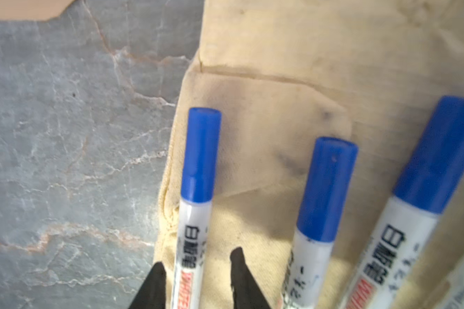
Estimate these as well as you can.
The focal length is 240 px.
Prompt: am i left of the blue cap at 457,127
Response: yes

